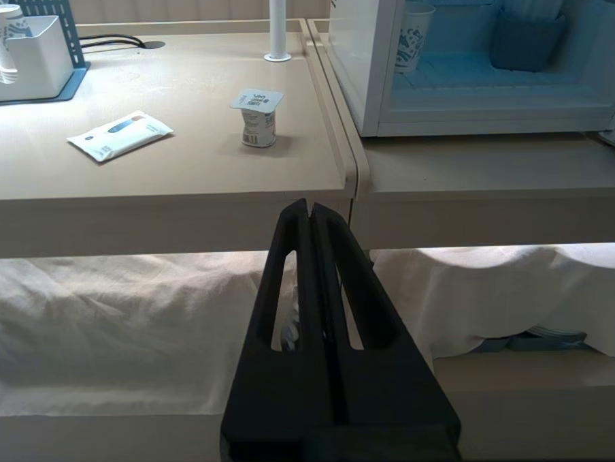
Is the flat packet at (120, 135) further away from the camera than the counter at (40, 183)? Reply YES or NO. YES
Is the point at (175, 331) further away from the camera than the cup at (257, 118)? Reply YES or NO. YES
Is the point at (362, 153) further away from the camera than the point at (430, 52)? Reply YES or NO. NO
Is the point at (267, 220) further away from the camera than the point at (34, 383)? Reply YES or NO. NO
